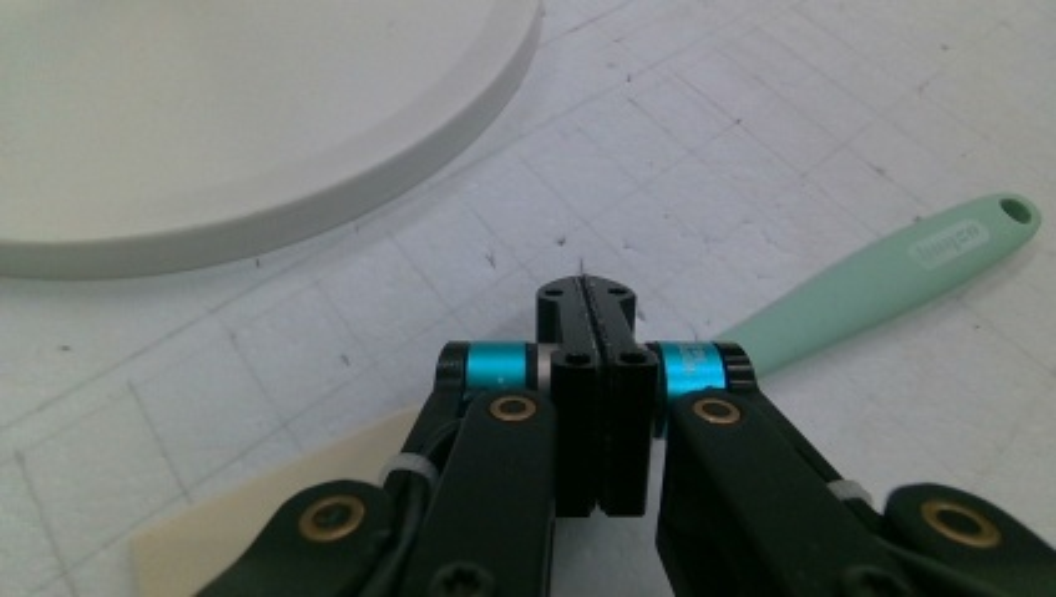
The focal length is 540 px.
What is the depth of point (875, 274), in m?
0.126
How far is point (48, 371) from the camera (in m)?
0.104
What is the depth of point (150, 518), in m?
0.094
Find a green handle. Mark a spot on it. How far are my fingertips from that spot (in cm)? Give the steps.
Where the fingertips would meet: pixel (574, 333), depth: about 11.4 cm
Green handle: pixel (930, 257), depth: about 12.9 cm
Ahead = object depth - fingertip depth = 12.9 - 11.4 = 1.5 cm
Right of the fingertips: about 8.7 cm
Down from the fingertips: about -1.7 cm
Straight-line distance = sqrt(ahead^2 + right^2 + down^2) = sqrt(1.5^2 + 8.7^2 + (-1.7)^2) = 9.0 cm
